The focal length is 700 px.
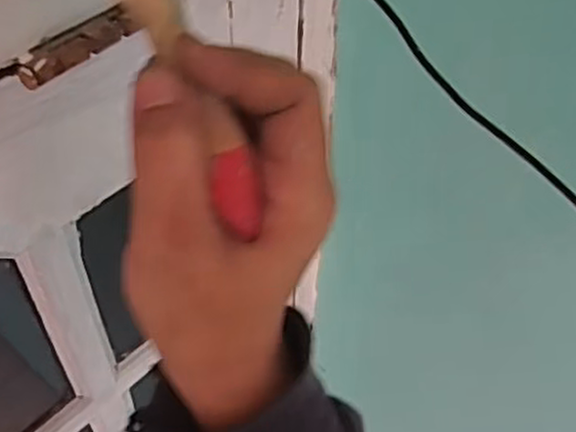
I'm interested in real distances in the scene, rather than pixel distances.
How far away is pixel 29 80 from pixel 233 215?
0.133 m

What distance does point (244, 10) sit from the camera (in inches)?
15.76

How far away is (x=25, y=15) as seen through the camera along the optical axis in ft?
0.992

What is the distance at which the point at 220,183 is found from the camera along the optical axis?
0.227 metres

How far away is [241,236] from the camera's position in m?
0.228

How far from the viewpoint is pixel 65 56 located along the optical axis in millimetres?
310

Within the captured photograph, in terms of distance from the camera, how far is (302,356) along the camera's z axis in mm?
277

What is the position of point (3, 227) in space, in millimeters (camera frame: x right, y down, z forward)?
(-142, 5, 359)

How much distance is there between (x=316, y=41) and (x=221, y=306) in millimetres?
285

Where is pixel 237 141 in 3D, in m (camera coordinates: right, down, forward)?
(-0.016, -0.024, 0.229)

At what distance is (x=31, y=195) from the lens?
36.3 cm

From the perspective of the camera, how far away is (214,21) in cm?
38.6

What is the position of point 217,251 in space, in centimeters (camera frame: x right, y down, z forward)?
(-2.2, 1.1, 22.6)

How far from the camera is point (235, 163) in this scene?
227 mm

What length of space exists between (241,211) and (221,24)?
0.643ft
